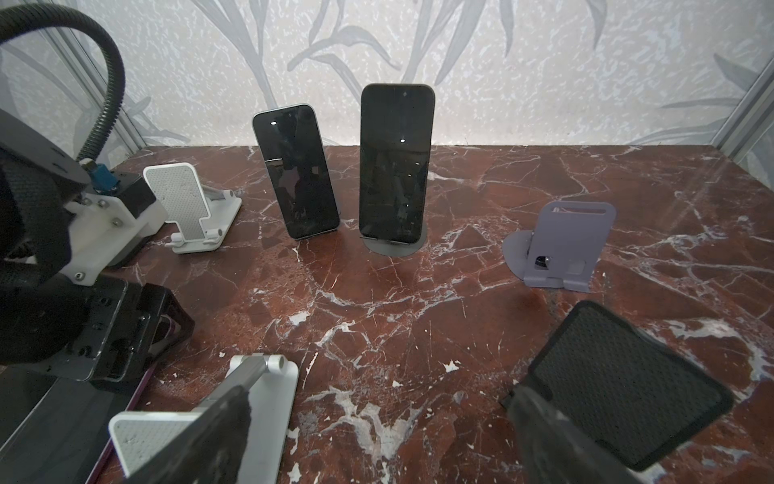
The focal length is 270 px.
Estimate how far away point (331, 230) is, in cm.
37.1
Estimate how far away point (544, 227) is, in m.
0.25
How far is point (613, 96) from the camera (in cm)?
44.9
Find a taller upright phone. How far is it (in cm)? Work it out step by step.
Location: (398, 164)
Edge pixels: (360, 163), (428, 165)
Apparent size = sqrt((428 - 360)**2 + (165 - 163)**2) = 68 px
Physical size ~ 7.0 cm
Distance from the camera = focal length * physical size / apparent size = 270 * 7.0 / 68 = 27.8 cm
